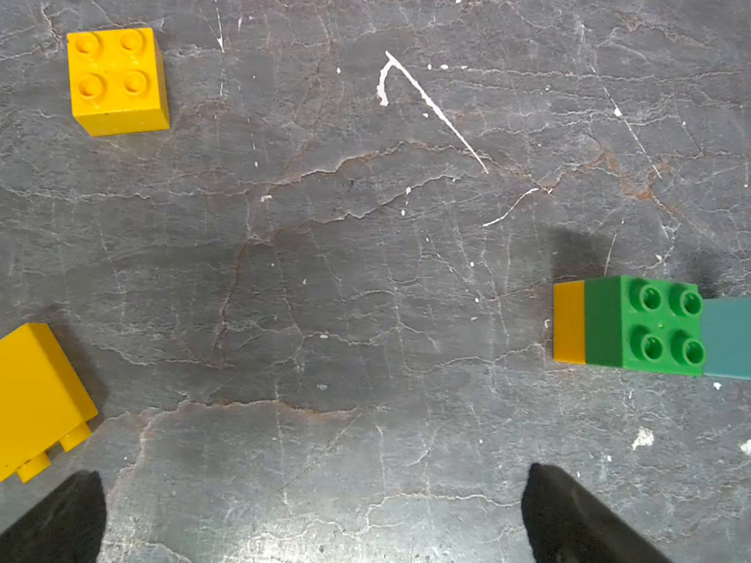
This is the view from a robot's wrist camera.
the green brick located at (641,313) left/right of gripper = Right
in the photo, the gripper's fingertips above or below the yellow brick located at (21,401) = Below
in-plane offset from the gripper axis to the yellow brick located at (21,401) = 0.099 meters to the left and 0.021 meters down
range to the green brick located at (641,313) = 0.159 meters
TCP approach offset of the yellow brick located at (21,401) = 0.049 meters
